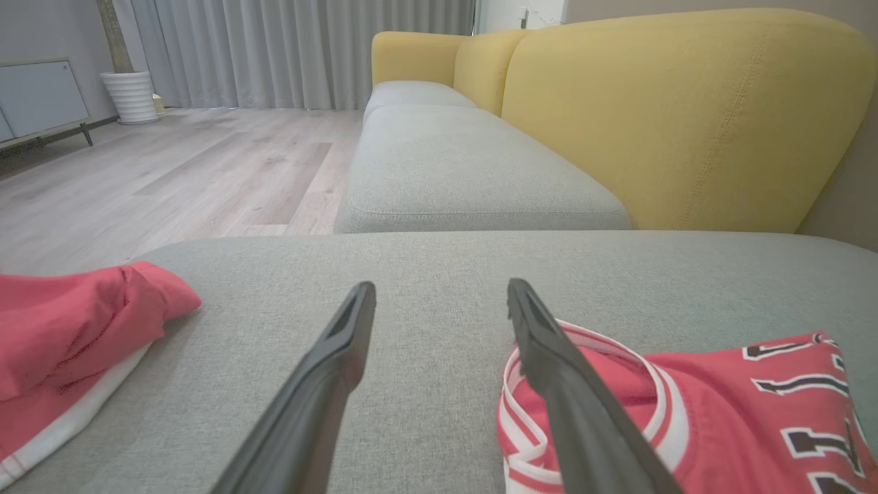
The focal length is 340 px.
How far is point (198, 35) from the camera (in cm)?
291.2
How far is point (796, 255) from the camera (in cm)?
41.5
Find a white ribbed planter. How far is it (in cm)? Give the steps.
Pixel: (129, 96)
Endpoints: (113, 103), (153, 87)
Size in pixels = √((153 − 113)² + (103 − 87)²) = 43 px
True size ≈ 30.7 cm
Distance = focal length × true size ÷ size in pixels = 340 × 30.7 ÷ 43 = 242.7 cm
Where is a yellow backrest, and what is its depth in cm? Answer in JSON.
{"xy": [685, 116], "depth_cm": 56.7}
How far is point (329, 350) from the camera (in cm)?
7.6
